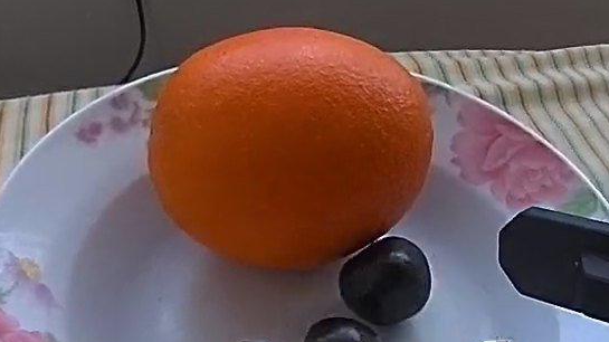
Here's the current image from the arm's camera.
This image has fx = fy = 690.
Q1. Is the white floral plate at (100, 328) to the right of the tangerine at (292, 141) or to the left of it, in the image?
A1. left

Q2. With the tangerine at (292, 141) as the fixed target, is the white floral plate at (100, 328) moved down or up in the image?
A2. up

Q3. Is the tangerine at (292, 141) narrow enough to fit between fingers with a 20 centimetres opening? Reply YES or NO.
A3. YES

